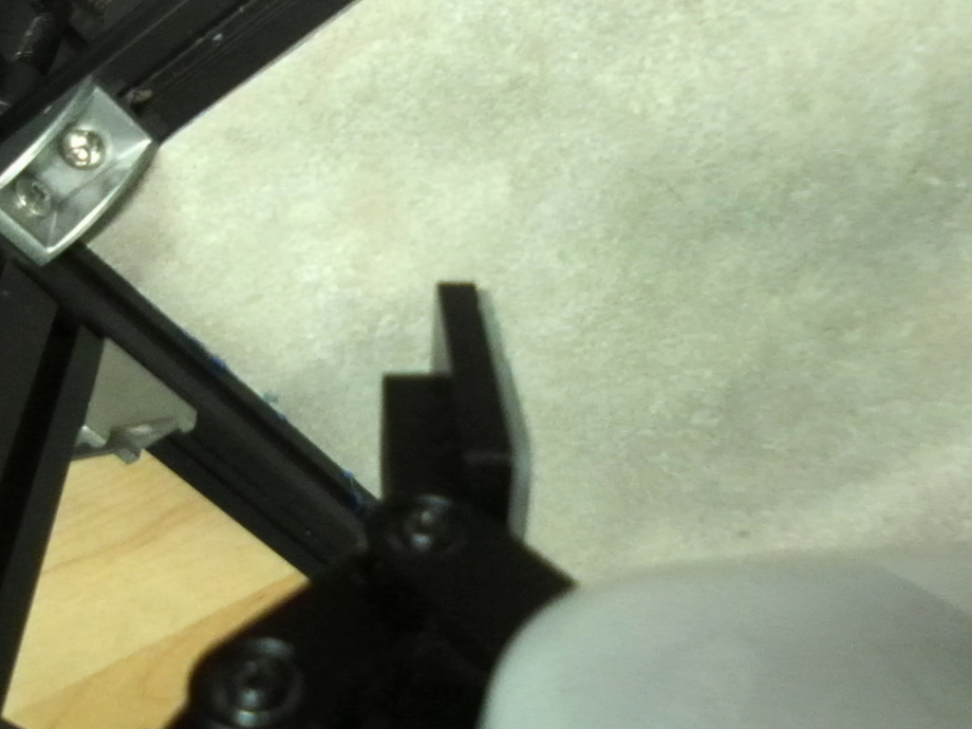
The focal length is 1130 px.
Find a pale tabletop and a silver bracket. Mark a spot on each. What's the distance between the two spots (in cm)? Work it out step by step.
Pale tabletop: at (695, 143), depth: about 23.1 cm
Silver bracket: at (60, 173), depth: about 22.6 cm
Gap across the image: about 12.9 cm
Depth gap = 23.1 - 22.6 = 0.5 cm
Straight-line distance = sqrt(gap across the image^2 + depth gap^2) = sqrt(12.9^2 + 0.5^2) = 12.9 cm
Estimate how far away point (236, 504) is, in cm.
26.9
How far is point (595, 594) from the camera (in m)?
0.08
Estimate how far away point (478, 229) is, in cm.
24.4
